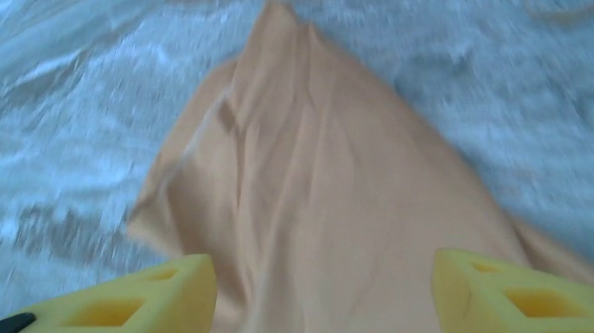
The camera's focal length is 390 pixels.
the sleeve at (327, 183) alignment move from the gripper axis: 0.3 cm to the right, 2.2 cm down.
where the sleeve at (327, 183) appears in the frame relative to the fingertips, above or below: Above.
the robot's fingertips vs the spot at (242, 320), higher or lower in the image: Higher.
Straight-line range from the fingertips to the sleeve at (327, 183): 7.3 cm.
